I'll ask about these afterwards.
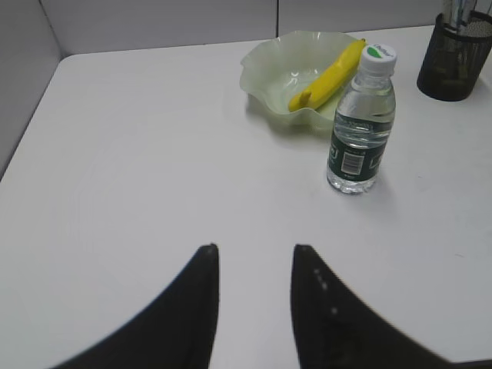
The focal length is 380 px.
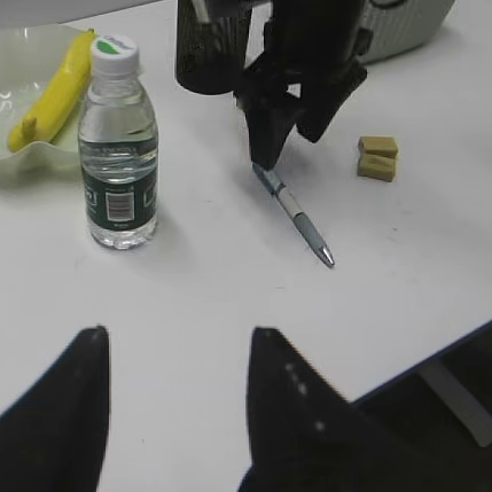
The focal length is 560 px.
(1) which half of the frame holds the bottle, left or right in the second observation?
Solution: Left
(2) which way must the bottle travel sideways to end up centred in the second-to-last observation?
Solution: Left
